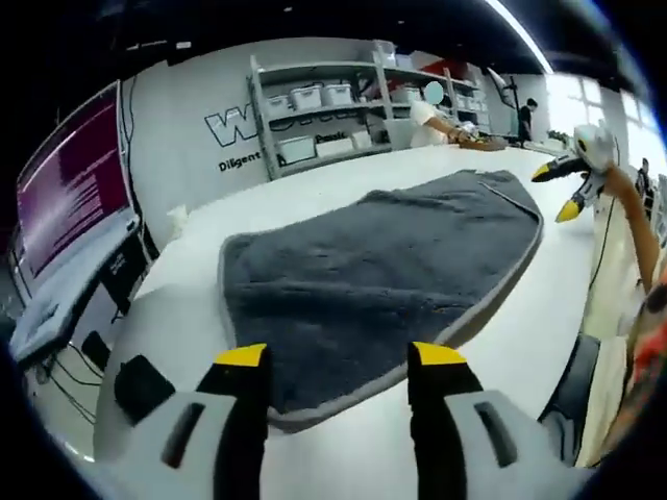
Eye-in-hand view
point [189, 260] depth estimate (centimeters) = 37
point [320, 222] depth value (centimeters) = 37
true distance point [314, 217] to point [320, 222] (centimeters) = 4
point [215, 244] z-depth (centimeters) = 41
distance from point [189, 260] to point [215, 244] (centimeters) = 7
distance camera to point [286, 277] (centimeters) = 24
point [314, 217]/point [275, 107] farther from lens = point [275, 107]
